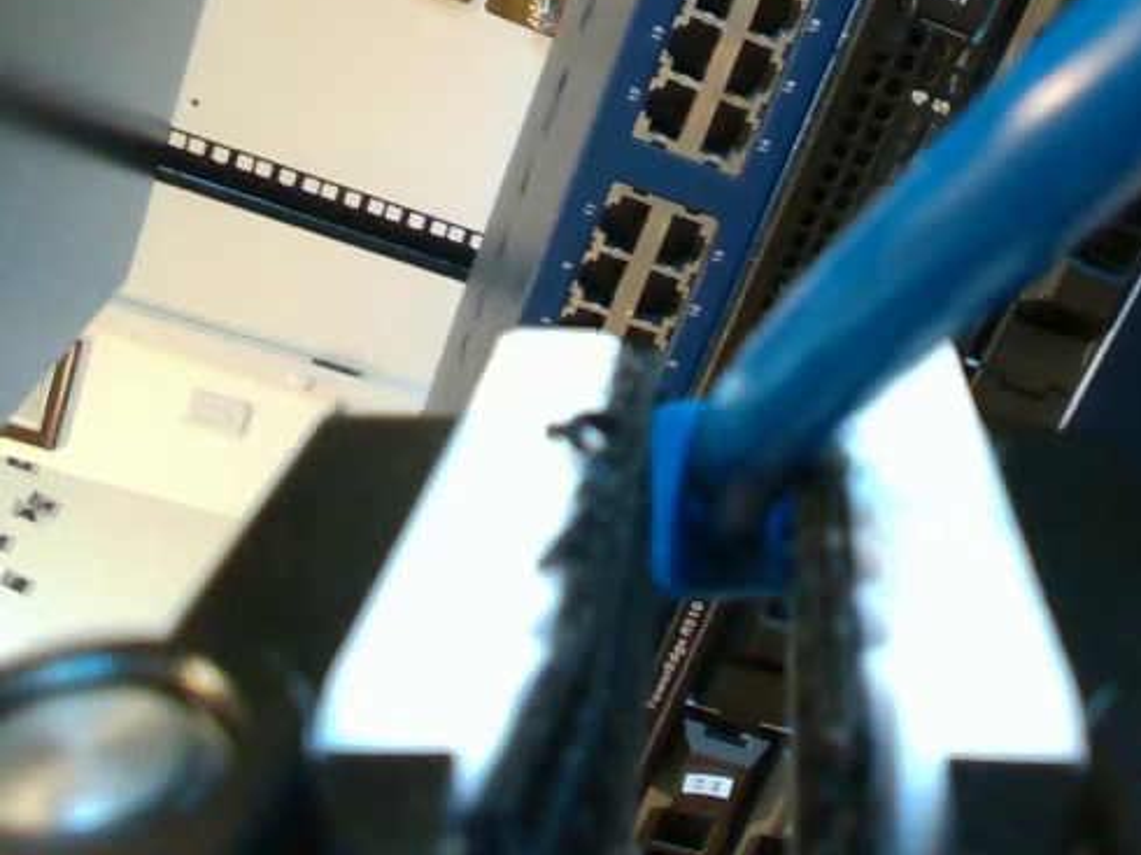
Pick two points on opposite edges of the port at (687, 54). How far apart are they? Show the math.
Actual size: about 1.2 cm
Endpoints: (680, 74), (701, 22)
Size in pixels = sqrt((701 - 680)^2 + (74 - 22)^2) = 56 px
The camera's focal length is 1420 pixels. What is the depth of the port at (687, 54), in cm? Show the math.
Depth = focal length * actual size / size in pixels = 1420 * 1.2 / 56 = 30.4 cm
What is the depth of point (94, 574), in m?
3.591
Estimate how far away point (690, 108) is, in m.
0.322
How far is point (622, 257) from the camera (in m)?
0.329
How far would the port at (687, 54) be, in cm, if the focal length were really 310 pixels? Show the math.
Depth = focal length * actual size / size in pixels = 310 * 1.2 / 56 = 6.6 cm
